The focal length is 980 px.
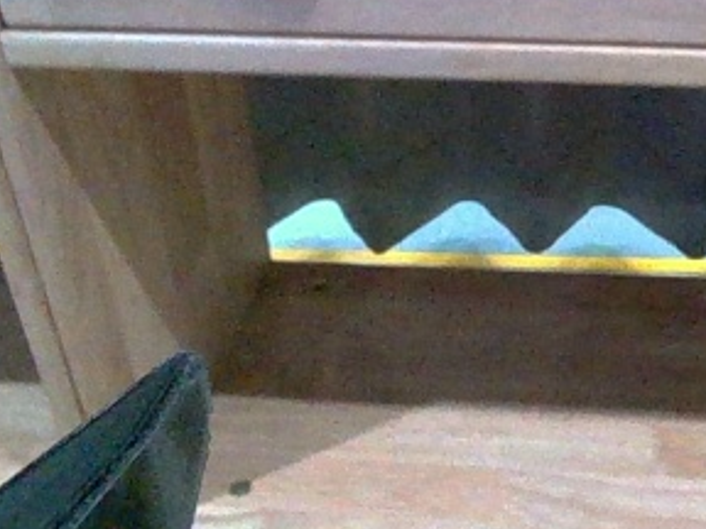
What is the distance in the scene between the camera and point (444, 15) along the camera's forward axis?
411 mm

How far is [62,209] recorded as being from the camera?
0.526 metres

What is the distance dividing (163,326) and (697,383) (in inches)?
15.44

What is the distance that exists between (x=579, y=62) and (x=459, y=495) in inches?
14.04

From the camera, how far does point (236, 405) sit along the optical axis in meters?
0.769

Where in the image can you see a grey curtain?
(594, 172)

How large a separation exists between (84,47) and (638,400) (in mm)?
470

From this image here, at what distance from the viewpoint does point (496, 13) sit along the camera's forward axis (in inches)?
15.94

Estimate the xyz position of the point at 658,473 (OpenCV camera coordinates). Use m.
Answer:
(0.210, 0.145, 0.662)

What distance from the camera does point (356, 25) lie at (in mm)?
424

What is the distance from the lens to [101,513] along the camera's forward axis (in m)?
0.085

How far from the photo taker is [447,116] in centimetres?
77.0

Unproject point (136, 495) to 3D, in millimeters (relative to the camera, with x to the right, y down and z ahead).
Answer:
(-18, 20, 90)

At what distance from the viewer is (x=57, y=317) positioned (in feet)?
1.841
